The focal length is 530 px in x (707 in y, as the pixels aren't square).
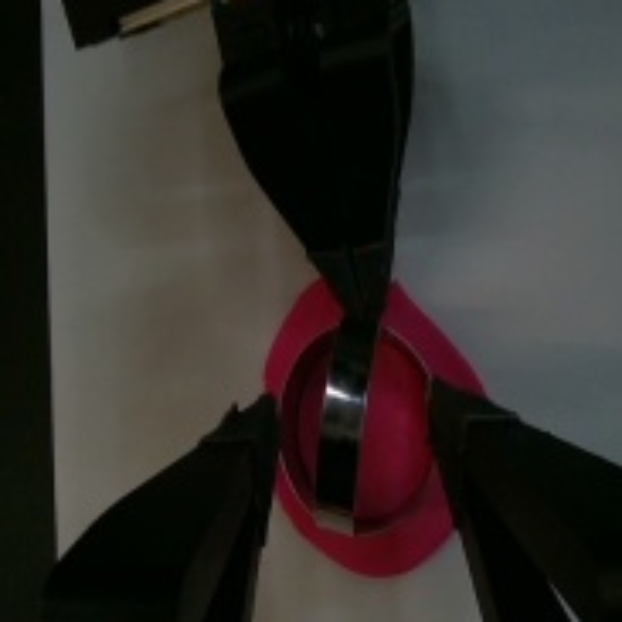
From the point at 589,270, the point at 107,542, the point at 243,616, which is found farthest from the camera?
the point at 589,270

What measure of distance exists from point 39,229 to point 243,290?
0.344ft

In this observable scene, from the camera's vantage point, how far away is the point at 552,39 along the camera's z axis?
0.225 m

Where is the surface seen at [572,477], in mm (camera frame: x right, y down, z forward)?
(44, 21, 88)

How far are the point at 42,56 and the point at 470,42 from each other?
204mm

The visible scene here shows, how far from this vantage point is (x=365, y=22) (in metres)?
0.141

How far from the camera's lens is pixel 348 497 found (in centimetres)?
16.1

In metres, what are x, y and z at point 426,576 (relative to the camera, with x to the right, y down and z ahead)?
(0.046, 0.080, 0.207)

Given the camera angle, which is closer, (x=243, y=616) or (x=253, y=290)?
(x=243, y=616)

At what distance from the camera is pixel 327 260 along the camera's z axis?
0.167 m

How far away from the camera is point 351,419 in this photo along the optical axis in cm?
16.1

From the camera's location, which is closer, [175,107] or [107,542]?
[107,542]

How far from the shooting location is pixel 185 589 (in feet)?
0.235

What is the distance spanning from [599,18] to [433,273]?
0.347ft

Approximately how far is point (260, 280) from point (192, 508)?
0.151 metres

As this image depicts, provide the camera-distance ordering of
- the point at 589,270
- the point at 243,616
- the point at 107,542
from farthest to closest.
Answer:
1. the point at 589,270
2. the point at 243,616
3. the point at 107,542

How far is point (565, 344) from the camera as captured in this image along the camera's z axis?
209 millimetres

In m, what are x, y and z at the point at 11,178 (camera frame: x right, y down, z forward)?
(-0.146, -0.048, 0.264)

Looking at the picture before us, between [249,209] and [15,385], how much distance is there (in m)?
0.127

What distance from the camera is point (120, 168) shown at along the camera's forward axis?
0.254m

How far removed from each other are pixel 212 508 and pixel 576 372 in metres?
0.170

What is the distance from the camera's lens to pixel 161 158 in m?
0.251
